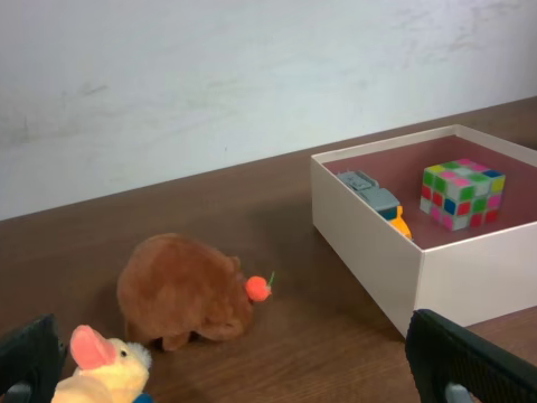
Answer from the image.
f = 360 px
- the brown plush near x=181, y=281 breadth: 10 cm
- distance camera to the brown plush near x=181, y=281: 28 cm
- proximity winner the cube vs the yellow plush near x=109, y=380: the yellow plush
